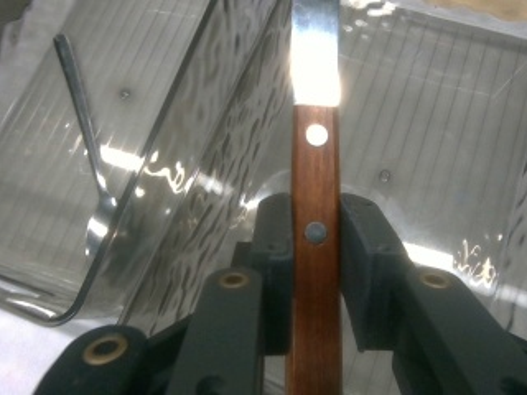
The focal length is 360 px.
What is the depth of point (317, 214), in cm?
8.4
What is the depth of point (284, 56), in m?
0.196
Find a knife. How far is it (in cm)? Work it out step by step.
Position in the image: (313, 364)
Edges: (293, 197), (338, 197)
Size in the image = 338 - 293 = 45 px
True size ≈ 1.0 cm
Distance from the camera = focal length · true size / size in the image = 360 · 1.0 / 45 = 8.0 cm
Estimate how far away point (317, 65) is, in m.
0.091
